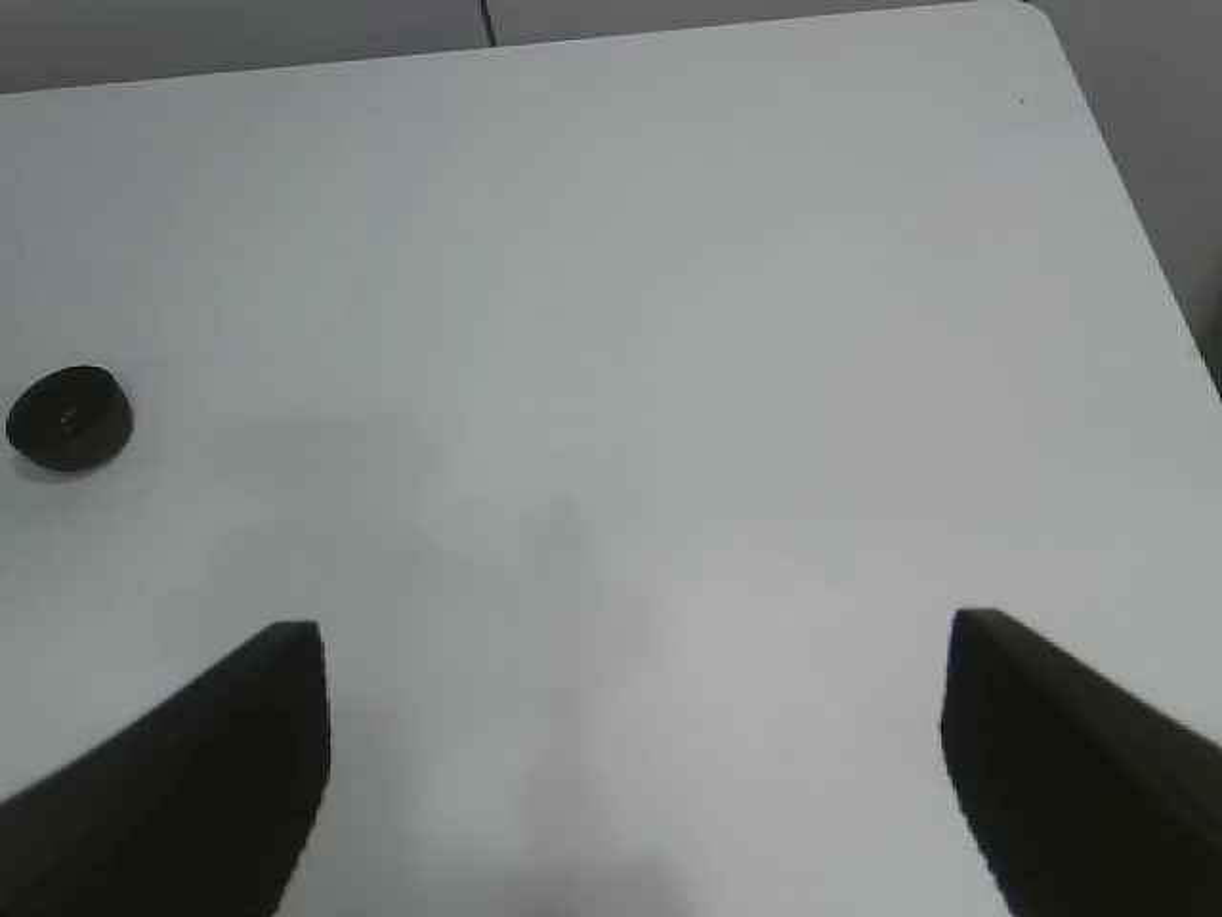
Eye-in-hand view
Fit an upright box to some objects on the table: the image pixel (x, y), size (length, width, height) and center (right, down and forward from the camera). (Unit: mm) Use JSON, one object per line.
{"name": "black round object", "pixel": [73, 419], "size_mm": [47, 47, 19], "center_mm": [-238, -15, 429]}

